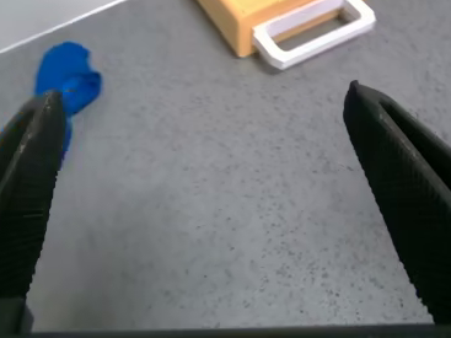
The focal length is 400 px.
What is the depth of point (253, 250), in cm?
40.2
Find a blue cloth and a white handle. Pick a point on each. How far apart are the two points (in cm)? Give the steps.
Blue cloth: pixel (66, 75), depth ≈ 50.2 cm
White handle: pixel (345, 0), depth ≈ 51.0 cm
Gap in the image plane ≈ 37.0 cm
Depth gap = 51.0 - 50.2 = 0.8 cm
Total distance = sqrt(gap in the image plane^2 + depth gap^2) = sqrt(37.0^2 + 0.8^2) = 37.0 cm
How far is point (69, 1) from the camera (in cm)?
59.9
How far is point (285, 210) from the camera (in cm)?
41.9
